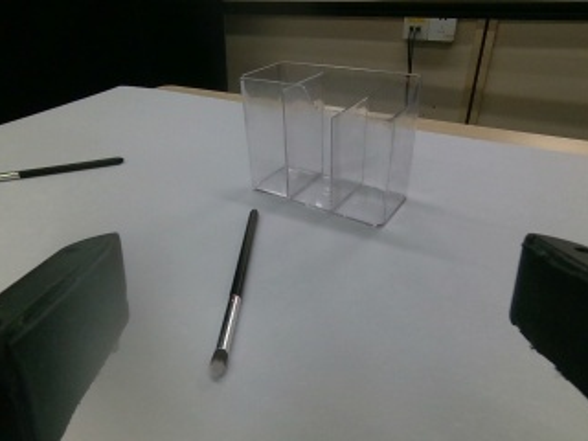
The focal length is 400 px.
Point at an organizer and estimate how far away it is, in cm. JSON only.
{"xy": [329, 114], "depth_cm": 27.8}
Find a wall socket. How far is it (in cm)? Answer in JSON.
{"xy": [436, 30], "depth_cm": 134.5}
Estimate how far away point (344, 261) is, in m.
0.271
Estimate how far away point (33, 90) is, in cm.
89.9
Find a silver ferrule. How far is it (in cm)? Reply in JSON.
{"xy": [232, 307], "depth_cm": 23.4}
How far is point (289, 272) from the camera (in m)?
0.265
